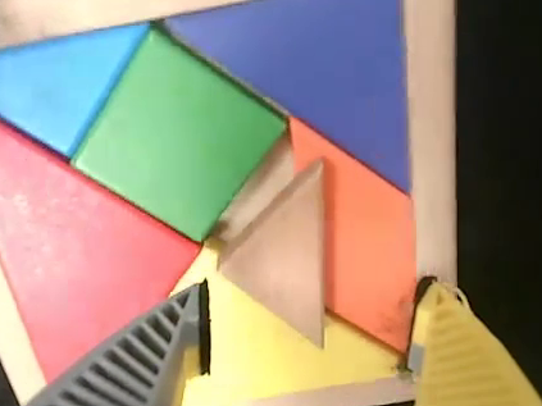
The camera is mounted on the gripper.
Tell me the distance from the viewpoint to the square wooden tray at (428, 81). Answer in centimetres.
Answer:
Its depth is about 13.1 centimetres.
Does the light blue triangle at (36, 81) or the yellow triangle at (265, 355) sit farther from the camera?
Answer:
It would be the yellow triangle.
Please tell me the depth of the red triangle at (62, 246) as seen from the camera. Answer in centimetres.
Answer:
It's roughly 14.4 centimetres from the lens.
distance from camera to the spot at pixel (186, 243)? Answer in centimetres.
Answer:
Close to 14.5 centimetres.
Checking: how far is the light blue triangle at (36, 81) from the pale tan triangle at (285, 251)? Answer in centimetres.
Answer:
~6.8 centimetres
Can you estimate how far the red triangle at (62, 246) is from the square wooden tray at (428, 81)? Answer in centimetres.
Answer:
Roughly 9.6 centimetres in a straight line.
Let me know whether the green square at (178, 135) is farther from the camera than 20 centimetres.
Answer:
no
Tell me the distance from the viewpoint to the spot at pixel (182, 333). Answer in centimetres.
Answer:
11.0 centimetres from the camera.
